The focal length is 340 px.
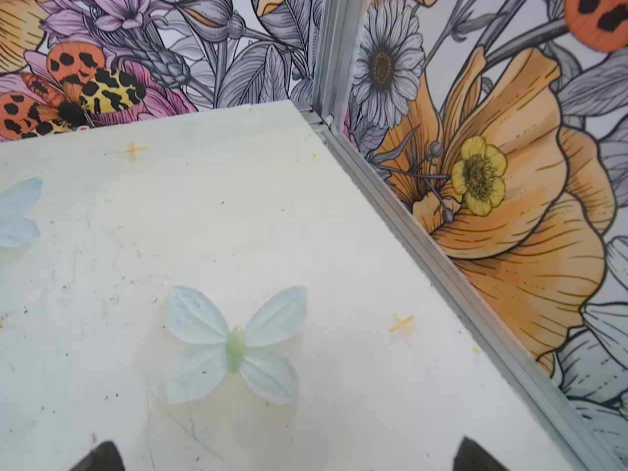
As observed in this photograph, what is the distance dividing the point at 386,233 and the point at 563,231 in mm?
128

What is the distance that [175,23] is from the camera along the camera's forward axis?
1.184 ft

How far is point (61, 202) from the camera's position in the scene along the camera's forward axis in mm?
286

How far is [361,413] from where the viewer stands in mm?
207

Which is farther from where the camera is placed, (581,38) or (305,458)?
(581,38)

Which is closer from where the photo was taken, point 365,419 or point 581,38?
point 365,419

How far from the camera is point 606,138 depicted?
0.776 ft

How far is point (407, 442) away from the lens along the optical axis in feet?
0.655

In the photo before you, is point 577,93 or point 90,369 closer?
point 90,369

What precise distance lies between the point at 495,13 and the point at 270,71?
254 mm

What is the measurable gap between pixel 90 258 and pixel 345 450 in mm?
229

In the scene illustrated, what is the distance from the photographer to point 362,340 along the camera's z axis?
24.0 cm

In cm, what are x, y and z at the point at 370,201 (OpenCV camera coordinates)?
(5.5, -3.0, 34.9)

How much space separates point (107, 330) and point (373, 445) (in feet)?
0.617

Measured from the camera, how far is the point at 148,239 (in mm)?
272

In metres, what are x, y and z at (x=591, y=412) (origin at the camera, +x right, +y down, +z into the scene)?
(0.215, 0.130, 0.270)

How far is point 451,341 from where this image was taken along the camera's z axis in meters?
0.251
